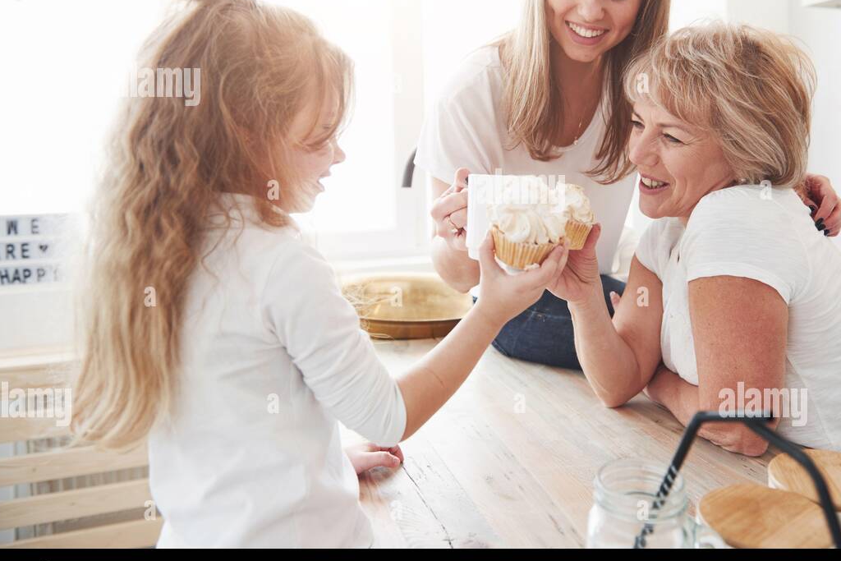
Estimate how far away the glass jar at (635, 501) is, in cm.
62.3
